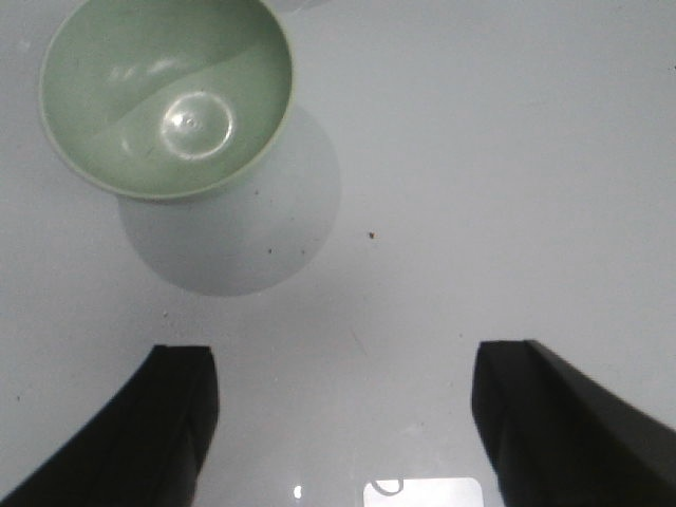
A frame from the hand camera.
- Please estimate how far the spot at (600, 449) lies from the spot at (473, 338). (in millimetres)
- About 240 millimetres.
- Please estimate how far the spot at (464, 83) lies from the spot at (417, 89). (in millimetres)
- About 32 millimetres.
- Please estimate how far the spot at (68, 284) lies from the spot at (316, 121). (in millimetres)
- About 183 millimetres.
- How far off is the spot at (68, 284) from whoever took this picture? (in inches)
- About 12.2 inches.
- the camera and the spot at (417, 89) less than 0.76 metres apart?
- Yes.
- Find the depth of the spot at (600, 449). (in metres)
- About 0.077 metres.
